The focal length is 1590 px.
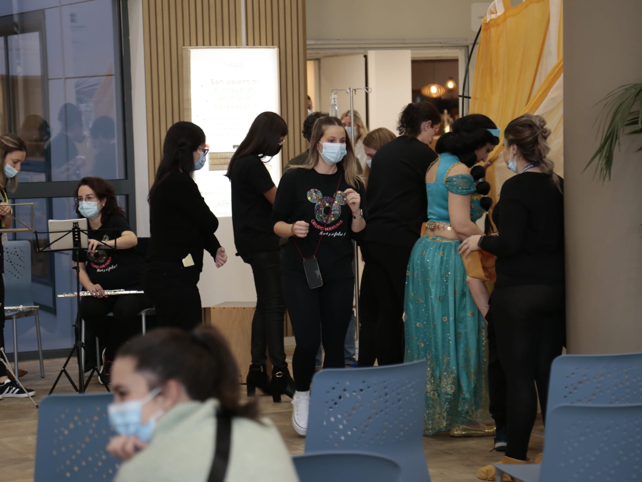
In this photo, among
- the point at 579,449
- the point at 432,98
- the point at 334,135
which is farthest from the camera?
the point at 432,98

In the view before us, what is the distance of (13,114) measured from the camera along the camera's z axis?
42.2 feet

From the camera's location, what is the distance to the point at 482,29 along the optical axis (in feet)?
32.5

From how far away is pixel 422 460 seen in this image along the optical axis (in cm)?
467

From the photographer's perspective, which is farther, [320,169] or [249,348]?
[249,348]

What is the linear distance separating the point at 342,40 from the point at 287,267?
763 cm

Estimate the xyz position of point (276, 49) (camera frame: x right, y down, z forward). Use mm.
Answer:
(-367, -1569, 13104)

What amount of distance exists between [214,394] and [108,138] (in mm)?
10773

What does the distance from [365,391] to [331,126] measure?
130 inches

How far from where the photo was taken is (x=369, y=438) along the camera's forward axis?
444 cm

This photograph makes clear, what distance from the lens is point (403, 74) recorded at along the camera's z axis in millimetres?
17092

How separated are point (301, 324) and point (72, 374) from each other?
462cm

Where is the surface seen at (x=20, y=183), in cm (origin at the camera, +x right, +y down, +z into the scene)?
(-243, -47, 1288)

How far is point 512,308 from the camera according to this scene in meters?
6.42

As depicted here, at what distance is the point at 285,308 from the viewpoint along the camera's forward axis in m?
10.2

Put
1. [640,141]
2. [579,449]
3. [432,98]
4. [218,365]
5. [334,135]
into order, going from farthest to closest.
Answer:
1. [432,98]
2. [334,135]
3. [640,141]
4. [579,449]
5. [218,365]

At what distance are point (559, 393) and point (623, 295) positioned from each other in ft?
5.44

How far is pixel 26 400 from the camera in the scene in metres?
10.3

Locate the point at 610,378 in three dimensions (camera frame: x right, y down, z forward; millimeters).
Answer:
(843, 399, 4649)

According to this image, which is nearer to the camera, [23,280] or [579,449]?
[579,449]

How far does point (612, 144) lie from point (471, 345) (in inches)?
87.0

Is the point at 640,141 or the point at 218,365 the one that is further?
the point at 640,141

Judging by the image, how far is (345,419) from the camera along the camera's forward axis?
172 inches
